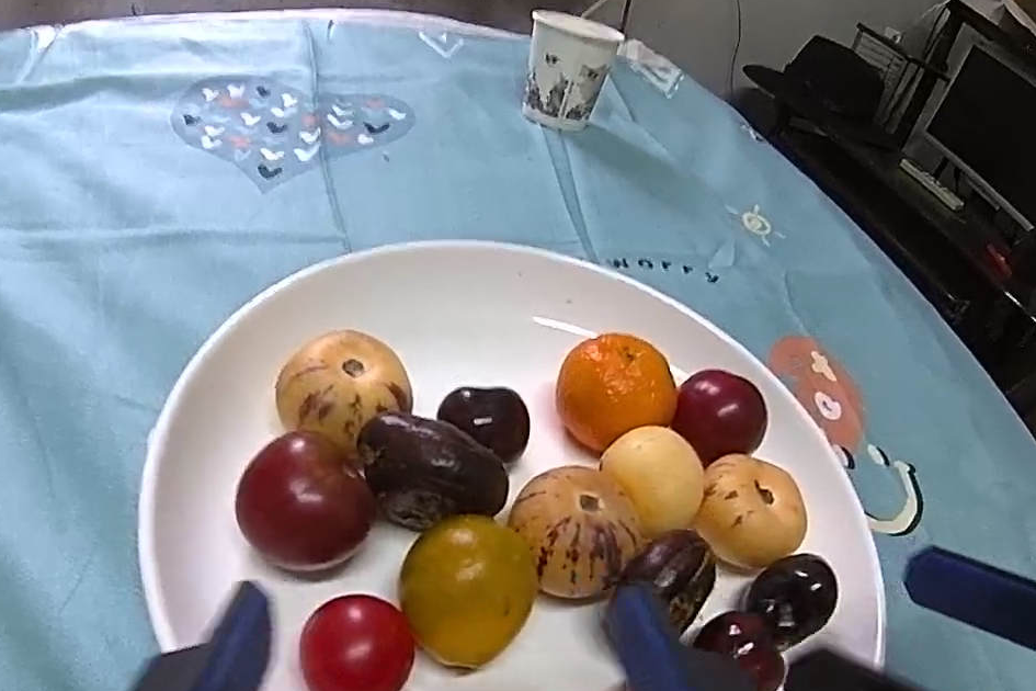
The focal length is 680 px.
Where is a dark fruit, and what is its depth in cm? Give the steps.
Position in the image: (305, 506)
Edges: (255, 456), (352, 553)
Apparent span = sqrt((352 - 255)**2 + (553 - 456)**2) = 137 px
Actual span ~ 3.8 cm
Distance = focal length * actual span / apparent span = 680 * 3.8 / 137 = 18.9 cm
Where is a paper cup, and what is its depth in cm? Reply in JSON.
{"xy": [572, 51], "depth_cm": 43.5}
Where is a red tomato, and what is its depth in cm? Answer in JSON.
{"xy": [360, 649], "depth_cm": 16.2}
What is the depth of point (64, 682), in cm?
16.3
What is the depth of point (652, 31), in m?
1.085
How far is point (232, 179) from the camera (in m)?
0.352
